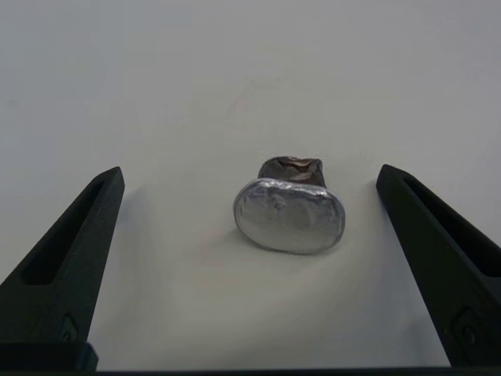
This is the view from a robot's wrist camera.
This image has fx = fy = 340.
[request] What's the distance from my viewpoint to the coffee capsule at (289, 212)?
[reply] Maybe 0.106m.
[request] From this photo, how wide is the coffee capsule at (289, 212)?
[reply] Close to 0.034m.
